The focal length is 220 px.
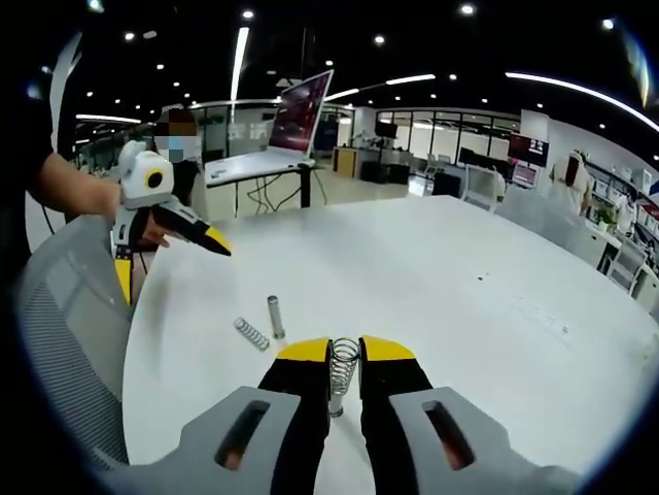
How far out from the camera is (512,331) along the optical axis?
0.23 metres

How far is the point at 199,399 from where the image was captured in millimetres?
140

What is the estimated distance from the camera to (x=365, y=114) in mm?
5376

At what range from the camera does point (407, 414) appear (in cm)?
4.6

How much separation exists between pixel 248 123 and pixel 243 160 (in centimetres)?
546.8

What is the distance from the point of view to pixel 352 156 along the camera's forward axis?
4.83m

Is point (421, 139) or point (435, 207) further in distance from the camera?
point (421, 139)

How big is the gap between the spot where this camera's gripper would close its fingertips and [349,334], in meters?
0.13

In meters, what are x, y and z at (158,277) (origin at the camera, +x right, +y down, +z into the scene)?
(-0.328, 0.064, 0.294)

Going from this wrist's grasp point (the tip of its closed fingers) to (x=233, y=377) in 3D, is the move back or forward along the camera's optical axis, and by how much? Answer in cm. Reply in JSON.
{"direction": "forward", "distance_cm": 5.0}

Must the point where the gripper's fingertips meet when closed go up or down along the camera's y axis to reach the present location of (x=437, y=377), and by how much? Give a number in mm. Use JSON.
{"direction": "down", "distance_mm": 87}

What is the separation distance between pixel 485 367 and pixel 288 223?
0.52 m

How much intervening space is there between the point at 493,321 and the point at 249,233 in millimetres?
524

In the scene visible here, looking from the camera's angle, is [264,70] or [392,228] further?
[264,70]

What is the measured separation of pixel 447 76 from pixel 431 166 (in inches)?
93.28

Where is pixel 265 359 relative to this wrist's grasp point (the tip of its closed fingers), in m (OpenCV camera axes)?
(-0.083, 0.065, 0.079)

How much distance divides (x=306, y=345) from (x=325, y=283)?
0.815ft

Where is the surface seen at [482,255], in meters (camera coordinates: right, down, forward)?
(0.360, 0.031, 0.458)

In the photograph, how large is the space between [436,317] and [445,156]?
583.0cm

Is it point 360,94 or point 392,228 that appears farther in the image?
point 360,94

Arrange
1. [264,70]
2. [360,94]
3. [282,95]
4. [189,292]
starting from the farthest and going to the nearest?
1. [360,94]
2. [264,70]
3. [282,95]
4. [189,292]

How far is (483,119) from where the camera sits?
3.94 meters

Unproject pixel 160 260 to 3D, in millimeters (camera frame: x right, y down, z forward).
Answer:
(-372, 37, 344)

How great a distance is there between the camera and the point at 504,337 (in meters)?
0.23

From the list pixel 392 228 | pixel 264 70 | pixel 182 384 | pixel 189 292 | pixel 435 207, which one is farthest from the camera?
pixel 264 70

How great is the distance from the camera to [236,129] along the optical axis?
4706 mm

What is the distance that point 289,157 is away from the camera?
55.7cm
